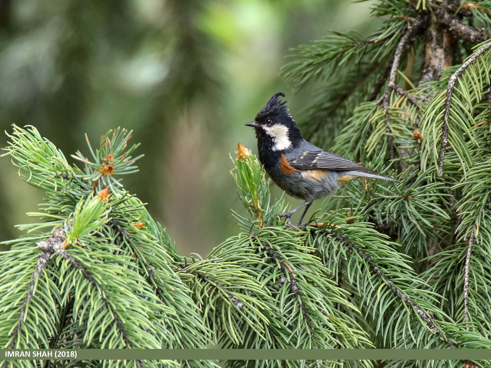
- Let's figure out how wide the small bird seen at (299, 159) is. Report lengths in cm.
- 5.6cm.
